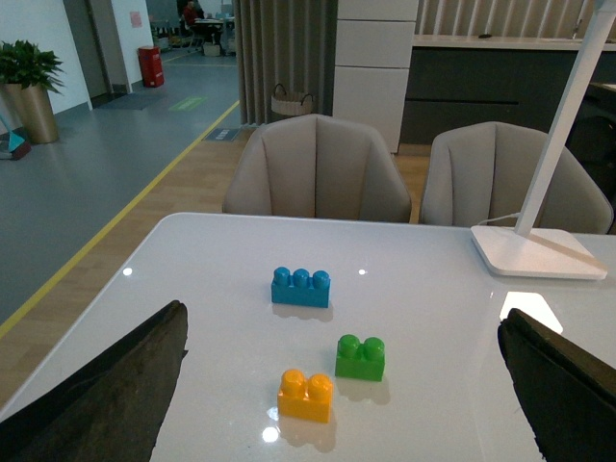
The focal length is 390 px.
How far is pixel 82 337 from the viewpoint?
58.3cm

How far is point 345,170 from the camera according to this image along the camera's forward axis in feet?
3.308

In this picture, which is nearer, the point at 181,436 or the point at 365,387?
the point at 181,436

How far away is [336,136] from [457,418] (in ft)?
2.342

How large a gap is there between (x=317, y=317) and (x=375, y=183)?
1.559 feet

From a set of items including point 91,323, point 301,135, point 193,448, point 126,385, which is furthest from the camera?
point 301,135

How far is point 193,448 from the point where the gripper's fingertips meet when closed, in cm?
42.5

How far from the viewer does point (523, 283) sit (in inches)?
28.28

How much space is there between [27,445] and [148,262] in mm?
754

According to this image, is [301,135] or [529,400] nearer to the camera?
[529,400]

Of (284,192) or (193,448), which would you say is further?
(284,192)

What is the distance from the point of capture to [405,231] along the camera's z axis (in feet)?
2.855

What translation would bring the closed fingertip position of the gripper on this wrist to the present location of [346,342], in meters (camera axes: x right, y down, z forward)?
(0.042, 0.115, 0.395)

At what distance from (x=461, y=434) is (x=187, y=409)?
335 mm

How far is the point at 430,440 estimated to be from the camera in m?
0.449

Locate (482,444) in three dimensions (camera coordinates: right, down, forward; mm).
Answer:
(204, 242, 443)

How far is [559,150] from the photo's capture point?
70.8 centimetres

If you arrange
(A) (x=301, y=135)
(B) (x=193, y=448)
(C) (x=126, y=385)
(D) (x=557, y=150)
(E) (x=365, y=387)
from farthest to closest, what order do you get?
(A) (x=301, y=135)
(D) (x=557, y=150)
(E) (x=365, y=387)
(B) (x=193, y=448)
(C) (x=126, y=385)

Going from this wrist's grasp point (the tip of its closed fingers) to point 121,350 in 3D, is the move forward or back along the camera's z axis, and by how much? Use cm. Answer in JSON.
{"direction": "back", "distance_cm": 2.5}

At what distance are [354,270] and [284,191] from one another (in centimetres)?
38.4

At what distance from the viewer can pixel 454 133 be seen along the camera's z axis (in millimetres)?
975

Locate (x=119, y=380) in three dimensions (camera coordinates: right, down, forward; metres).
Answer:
(-0.034, 0.027, 0.070)

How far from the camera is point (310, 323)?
0.614 meters

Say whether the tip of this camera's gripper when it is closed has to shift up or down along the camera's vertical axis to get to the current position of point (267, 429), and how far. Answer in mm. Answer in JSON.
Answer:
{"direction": "down", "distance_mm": 210}

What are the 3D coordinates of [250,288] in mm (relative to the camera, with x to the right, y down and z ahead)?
(-101, 93, 690)

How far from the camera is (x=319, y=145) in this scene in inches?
39.49

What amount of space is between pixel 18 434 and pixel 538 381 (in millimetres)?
99
